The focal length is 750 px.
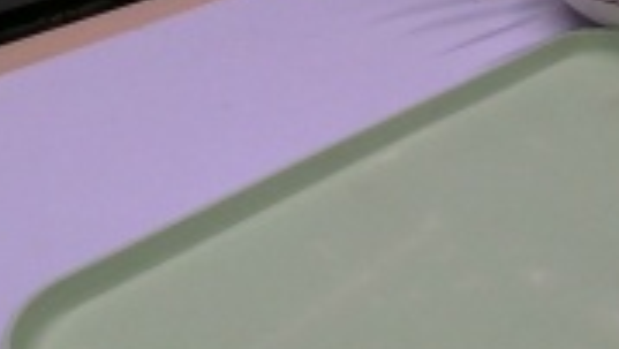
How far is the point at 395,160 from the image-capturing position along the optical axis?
357 mm

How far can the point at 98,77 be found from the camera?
0.454 m

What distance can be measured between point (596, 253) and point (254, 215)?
136 millimetres

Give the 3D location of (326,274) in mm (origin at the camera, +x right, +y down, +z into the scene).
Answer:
(6, 39, 289)

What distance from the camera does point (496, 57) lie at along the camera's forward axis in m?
0.458

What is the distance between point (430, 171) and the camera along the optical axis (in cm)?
34.9

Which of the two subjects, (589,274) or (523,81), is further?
(523,81)

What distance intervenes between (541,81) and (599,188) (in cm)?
10.4

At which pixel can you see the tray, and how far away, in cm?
(468, 309), 27.3 cm

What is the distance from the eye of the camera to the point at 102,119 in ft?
1.337

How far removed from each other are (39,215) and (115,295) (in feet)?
0.245

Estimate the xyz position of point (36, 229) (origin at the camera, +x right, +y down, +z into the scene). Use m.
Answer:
(-0.121, 0.024, 0.321)

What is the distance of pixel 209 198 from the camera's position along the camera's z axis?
0.339 m

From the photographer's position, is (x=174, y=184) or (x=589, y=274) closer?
(x=589, y=274)

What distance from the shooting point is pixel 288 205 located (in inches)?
12.92

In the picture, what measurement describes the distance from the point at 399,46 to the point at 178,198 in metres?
0.200

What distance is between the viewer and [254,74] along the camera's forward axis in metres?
0.449

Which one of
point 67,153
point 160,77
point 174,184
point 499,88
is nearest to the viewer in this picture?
point 174,184
